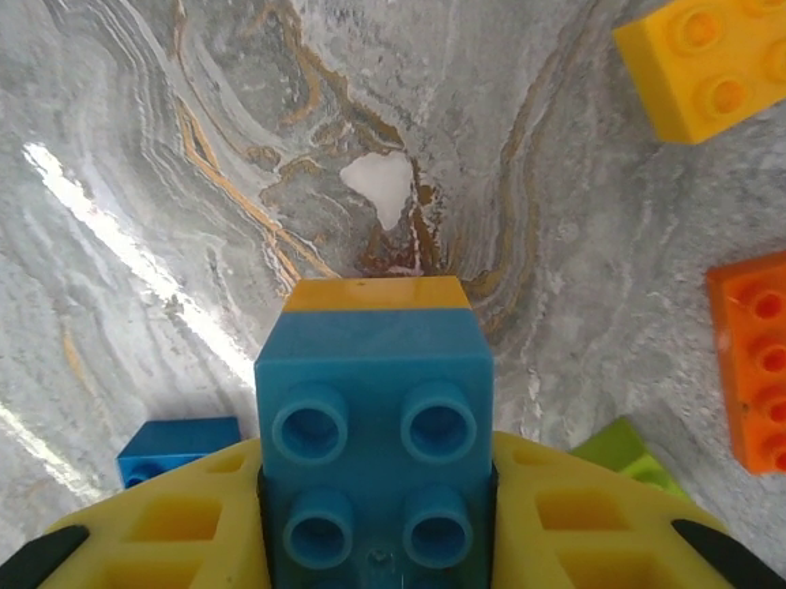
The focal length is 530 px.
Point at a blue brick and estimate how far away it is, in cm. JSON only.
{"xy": [376, 398], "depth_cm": 7.3}
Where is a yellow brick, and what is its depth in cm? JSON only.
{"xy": [379, 292], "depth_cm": 9.7}
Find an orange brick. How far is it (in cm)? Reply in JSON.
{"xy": [758, 295], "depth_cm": 13.8}
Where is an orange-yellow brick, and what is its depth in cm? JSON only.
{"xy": [718, 53], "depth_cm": 11.7}
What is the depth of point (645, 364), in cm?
15.9
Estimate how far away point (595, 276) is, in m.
0.152
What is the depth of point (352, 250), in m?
0.154
